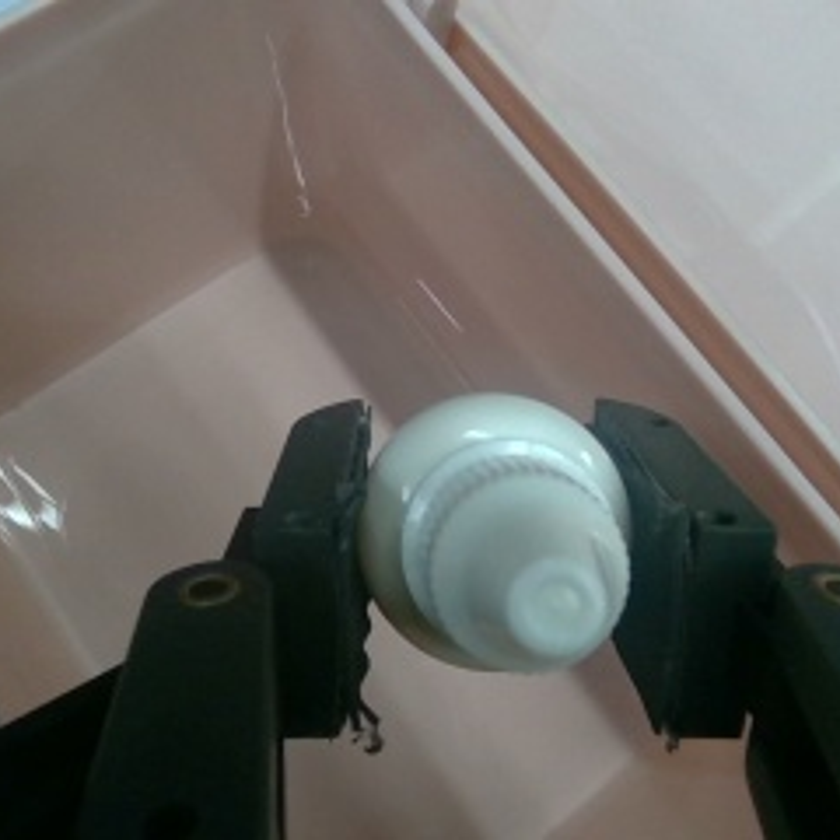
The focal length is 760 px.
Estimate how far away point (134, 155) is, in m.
0.187
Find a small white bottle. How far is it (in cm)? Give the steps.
Position in the image: (495, 502)
Edge pixels: (495, 397), (495, 670)
Size in the image = 670 - 397 = 273 px
Actual size ≈ 3.0 cm
Distance = focal length * actual size / size in the image = 760 * 3.0 / 273 = 8.4 cm
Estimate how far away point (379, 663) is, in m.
0.235
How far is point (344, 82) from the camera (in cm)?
18.1
